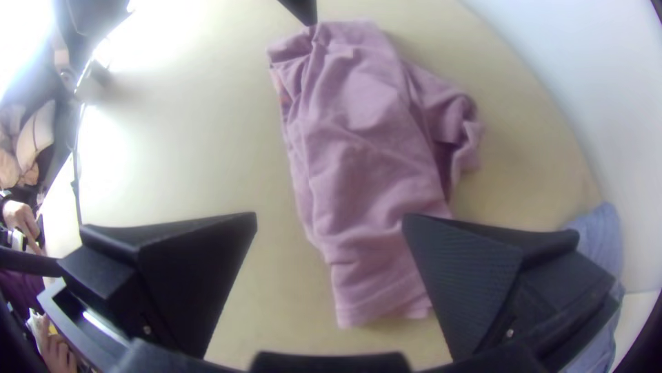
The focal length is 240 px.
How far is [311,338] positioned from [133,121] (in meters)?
0.364

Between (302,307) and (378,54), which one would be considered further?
(378,54)

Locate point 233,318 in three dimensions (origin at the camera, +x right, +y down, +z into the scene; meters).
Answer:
(-0.097, 0.158, 0.181)

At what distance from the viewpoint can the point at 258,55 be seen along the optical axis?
0.909 ft

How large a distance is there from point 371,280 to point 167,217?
8.80 inches

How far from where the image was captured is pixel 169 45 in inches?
11.93

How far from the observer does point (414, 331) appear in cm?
17.2

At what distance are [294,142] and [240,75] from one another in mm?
125

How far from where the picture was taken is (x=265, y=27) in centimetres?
29.5

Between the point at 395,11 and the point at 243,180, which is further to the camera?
the point at 395,11

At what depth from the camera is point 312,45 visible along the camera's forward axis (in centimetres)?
24.4

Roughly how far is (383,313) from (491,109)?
25.9 cm

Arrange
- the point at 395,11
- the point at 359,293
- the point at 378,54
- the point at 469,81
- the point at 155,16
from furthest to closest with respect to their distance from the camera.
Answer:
the point at 155,16
the point at 395,11
the point at 469,81
the point at 378,54
the point at 359,293

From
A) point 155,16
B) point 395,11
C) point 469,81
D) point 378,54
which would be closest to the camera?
point 378,54

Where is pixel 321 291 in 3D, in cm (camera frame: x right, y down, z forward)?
(-1.0, 12.1, 19.0)

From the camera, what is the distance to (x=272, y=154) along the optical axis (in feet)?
0.763

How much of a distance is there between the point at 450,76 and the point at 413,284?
24.1 centimetres

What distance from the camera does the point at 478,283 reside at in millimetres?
51

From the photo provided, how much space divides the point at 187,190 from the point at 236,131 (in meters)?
0.085

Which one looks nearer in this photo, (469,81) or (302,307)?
(302,307)

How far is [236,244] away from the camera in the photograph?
0.086 metres

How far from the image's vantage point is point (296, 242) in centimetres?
20.5

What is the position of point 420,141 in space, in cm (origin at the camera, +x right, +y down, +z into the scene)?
(7.4, -1.4, 18.8)
